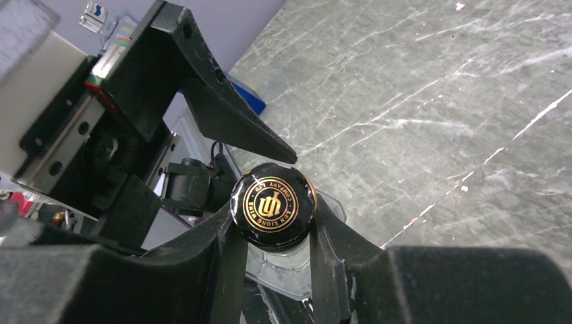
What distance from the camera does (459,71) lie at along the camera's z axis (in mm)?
385

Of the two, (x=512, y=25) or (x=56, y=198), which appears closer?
(x=56, y=198)

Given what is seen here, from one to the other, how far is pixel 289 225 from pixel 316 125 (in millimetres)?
408

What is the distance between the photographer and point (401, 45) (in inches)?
17.44

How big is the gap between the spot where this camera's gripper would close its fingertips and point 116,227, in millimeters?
91

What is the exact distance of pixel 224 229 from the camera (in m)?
0.094

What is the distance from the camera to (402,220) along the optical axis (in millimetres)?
377

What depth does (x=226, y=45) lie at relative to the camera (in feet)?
2.125

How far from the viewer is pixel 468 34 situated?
0.391m

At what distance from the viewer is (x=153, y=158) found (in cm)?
19.4

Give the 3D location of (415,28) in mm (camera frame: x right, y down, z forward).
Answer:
(186, -198, 437)

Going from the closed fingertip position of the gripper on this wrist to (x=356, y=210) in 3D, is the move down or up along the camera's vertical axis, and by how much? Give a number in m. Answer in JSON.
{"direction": "down", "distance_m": 0.052}

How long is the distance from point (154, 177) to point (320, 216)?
0.432 ft

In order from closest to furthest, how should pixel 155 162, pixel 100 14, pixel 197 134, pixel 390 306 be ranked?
pixel 390 306 < pixel 155 162 < pixel 100 14 < pixel 197 134

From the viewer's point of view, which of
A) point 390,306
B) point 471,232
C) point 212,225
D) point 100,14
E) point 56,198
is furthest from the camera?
point 100,14

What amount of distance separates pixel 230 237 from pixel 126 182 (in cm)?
9.9

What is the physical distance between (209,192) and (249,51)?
0.336 m

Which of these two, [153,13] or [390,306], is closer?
[390,306]

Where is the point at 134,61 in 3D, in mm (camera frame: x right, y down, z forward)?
(-75, -47, 139)

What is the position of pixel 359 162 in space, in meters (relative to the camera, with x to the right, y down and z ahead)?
(0.100, 0.003, 0.433)

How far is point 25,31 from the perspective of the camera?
7.7 cm

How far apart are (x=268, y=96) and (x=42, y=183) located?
0.486m

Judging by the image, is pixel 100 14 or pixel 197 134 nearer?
pixel 100 14

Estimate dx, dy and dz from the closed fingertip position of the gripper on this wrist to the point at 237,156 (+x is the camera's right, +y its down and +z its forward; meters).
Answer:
(-0.103, -0.027, 0.438)

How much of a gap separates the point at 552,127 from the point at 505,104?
5.3 centimetres

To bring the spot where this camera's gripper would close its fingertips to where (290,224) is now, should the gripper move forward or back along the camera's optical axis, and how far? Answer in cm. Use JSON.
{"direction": "back", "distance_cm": 5.2}

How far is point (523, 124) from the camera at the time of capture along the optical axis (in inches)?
13.01
